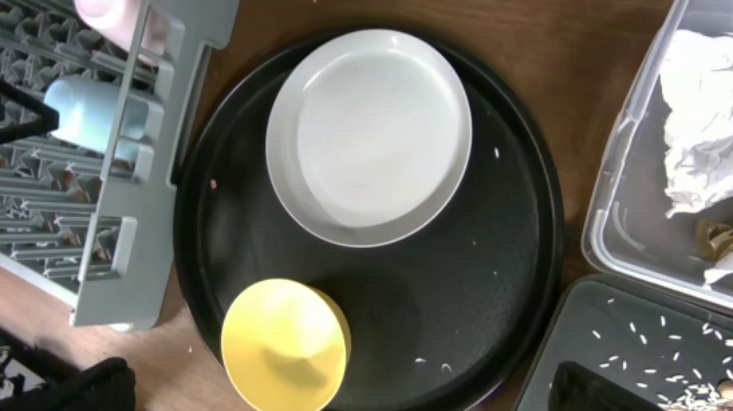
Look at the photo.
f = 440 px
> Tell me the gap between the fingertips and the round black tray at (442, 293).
Around 288 mm
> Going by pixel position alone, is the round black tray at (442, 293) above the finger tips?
Yes
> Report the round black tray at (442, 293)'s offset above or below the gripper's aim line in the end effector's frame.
Down by 136 mm
